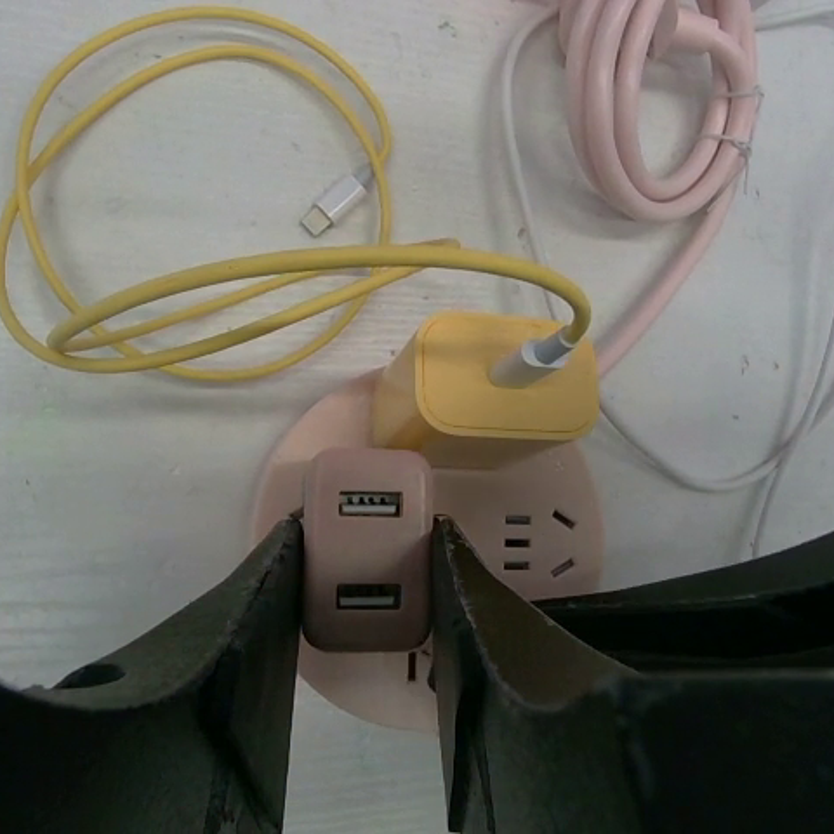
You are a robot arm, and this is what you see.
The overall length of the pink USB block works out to 1.5 inches.
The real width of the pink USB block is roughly 0.9 inches.
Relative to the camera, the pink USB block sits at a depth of 5.2 inches.
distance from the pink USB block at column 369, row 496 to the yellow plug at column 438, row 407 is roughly 0.9 inches
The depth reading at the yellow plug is 5.4 inches.
